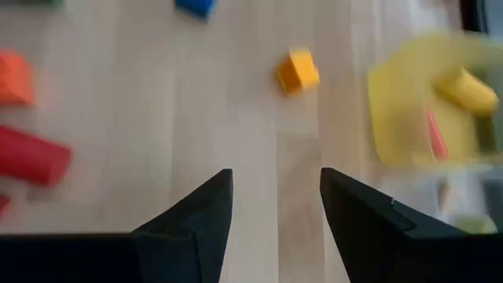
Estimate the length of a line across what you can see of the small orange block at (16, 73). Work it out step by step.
True span ≈ 3.3 cm
Opposite edges: (16, 53), (16, 103)
Span in pixels = 103 − 53 = 50 px
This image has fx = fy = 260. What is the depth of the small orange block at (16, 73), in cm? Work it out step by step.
Distance = focal length × true span / span in pixels = 260 × 3.3 / 50 = 17.2 cm
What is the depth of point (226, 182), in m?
0.090
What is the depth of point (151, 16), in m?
0.216
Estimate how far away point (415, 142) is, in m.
0.222
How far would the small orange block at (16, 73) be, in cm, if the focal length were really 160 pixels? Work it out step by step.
Distance = focal length × true span / span in pixels = 160 × 3.3 / 50 = 10.6 cm
